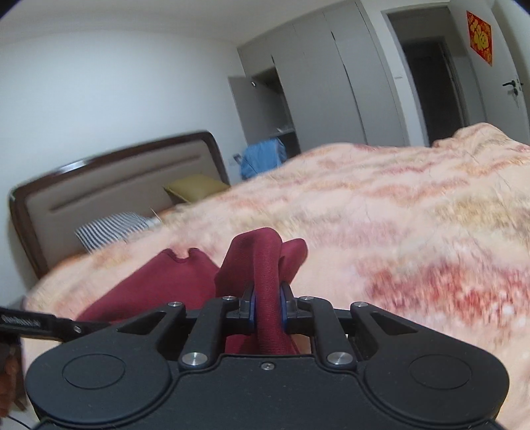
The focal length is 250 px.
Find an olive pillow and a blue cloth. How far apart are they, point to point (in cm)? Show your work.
Olive pillow: pixel (192, 189), depth ≈ 171.4 cm
Blue cloth: pixel (265, 155), depth ≈ 262.5 cm
Difference across the image ≈ 71.9 cm
Depth difference = 262.5 − 171.4 = 91.1 cm
Straight-line distance = √(difference across the image² + depth difference²) = √(71.9² + 91.1²) = 116.1 cm
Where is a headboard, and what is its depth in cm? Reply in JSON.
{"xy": [87, 190], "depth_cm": 127.8}
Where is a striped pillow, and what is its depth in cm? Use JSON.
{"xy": [102, 232], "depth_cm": 107.5}
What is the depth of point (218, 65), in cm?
250.0
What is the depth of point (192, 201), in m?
1.618
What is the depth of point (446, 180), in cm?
50.2
